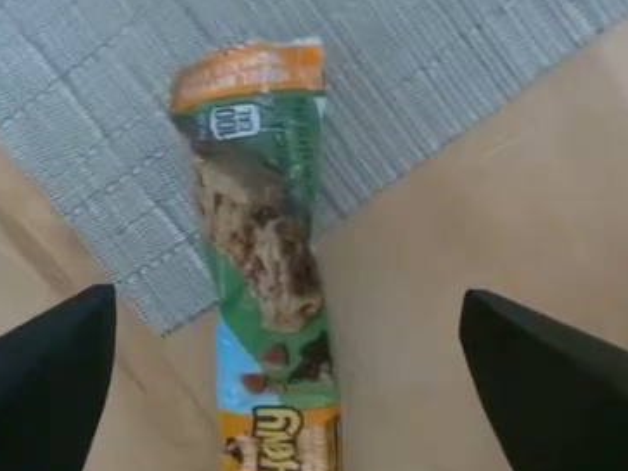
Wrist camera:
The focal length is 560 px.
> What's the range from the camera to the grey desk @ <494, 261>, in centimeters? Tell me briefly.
The camera can't see the grey desk from here.
> I need the actual distance from the grey mat @ <384, 51> to the spot at pixel <606, 213>, not the on-screen one. I need it in centimeters. Reply in plain English.
Straight-line distance, the grey mat @ <384, 51> to the spot at pixel <606, 213>: 6.9 centimeters.
> Which is nearest the camera out of the spot at pixel <51, 317> and the spot at pixel <469, 35>? Use a full sentence.
Between the spot at pixel <469, 35> and the spot at pixel <51, 317>, the nearer to the camera turns out to be the spot at pixel <51, 317>.
